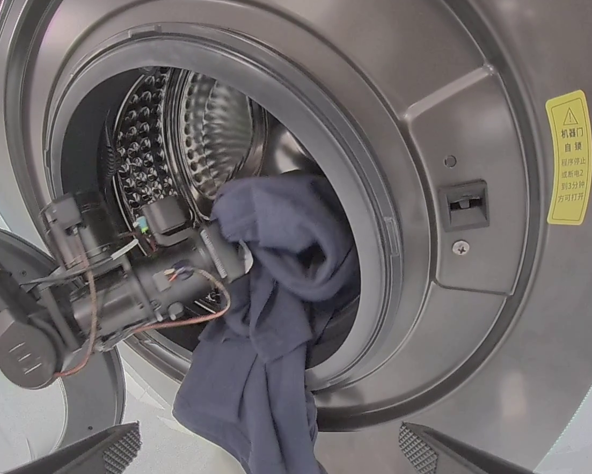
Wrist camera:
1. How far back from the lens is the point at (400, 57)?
Roughly 10.0 cm
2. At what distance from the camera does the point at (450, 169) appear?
Roughly 11.4 cm
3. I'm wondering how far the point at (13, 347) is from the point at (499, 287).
Roughly 31.0 cm
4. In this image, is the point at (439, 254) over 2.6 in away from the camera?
Yes
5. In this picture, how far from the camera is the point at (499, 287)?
Roughly 12.6 cm
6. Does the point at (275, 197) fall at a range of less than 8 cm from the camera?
No
